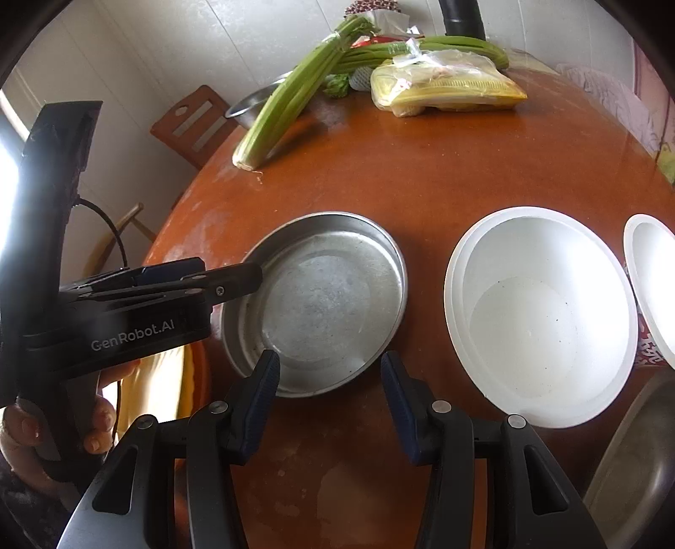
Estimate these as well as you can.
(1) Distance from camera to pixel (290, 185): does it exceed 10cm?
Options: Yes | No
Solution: Yes
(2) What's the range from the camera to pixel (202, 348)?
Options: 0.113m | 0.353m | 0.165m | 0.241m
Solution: 0.165m
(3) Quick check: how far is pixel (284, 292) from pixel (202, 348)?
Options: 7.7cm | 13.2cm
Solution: 7.7cm
